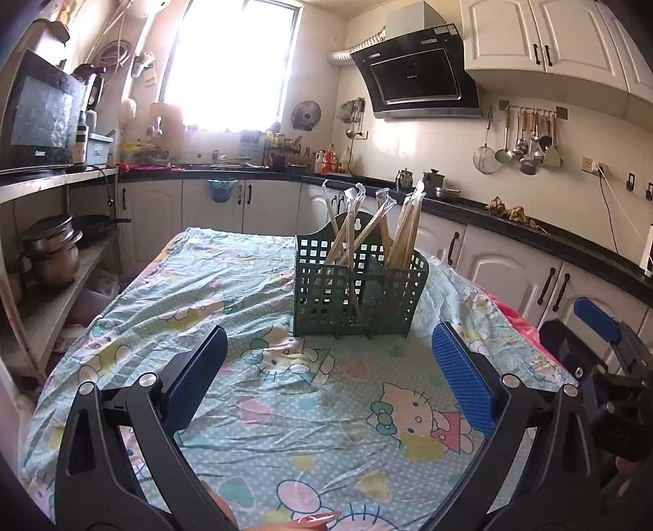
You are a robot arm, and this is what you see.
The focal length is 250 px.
camera distance the point at (125,139) minus the cartoon-cat print cloth at (285,413):
1.07 m
nearer item, the point at (170,219) vs the counter at (275,175):
the point at (170,219)
camera-to-point at (244,270) distance:
0.50 m
sensor-to-point at (427,64) distance:
1.08 m
